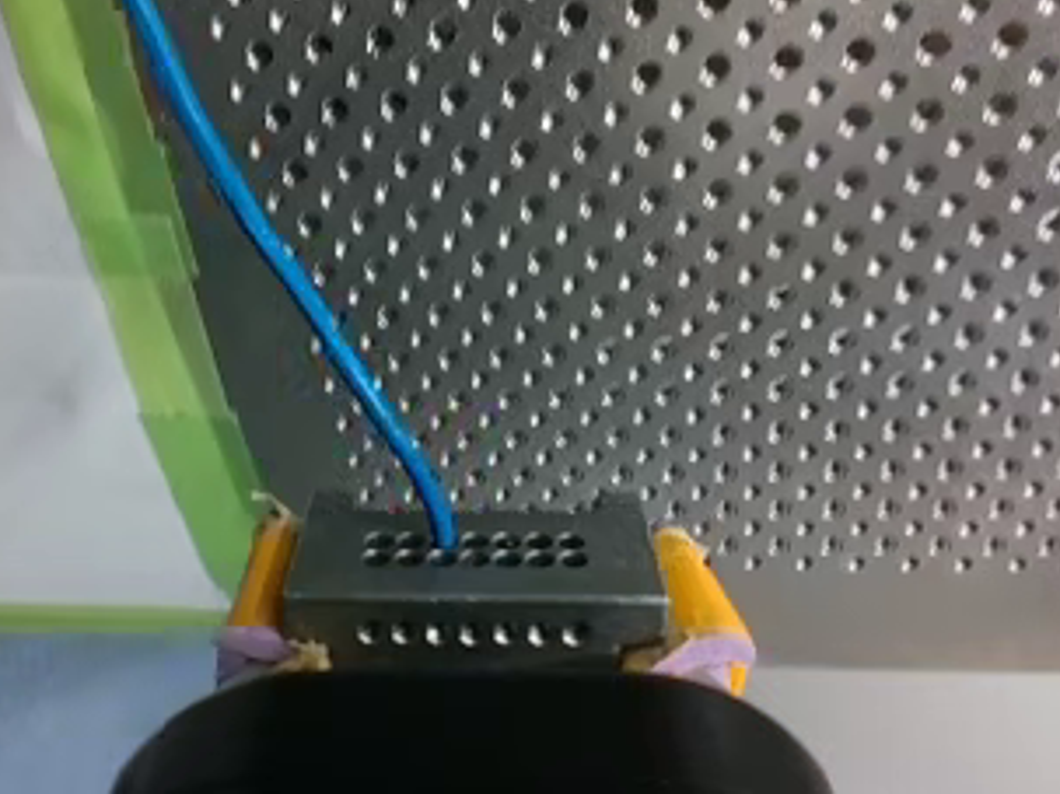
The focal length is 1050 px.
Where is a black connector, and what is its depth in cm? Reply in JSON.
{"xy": [470, 575], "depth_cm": 11.6}
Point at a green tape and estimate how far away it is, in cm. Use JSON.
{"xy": [131, 285], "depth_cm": 40.4}
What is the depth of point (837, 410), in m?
0.384
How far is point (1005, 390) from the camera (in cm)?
36.7
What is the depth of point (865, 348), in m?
0.366
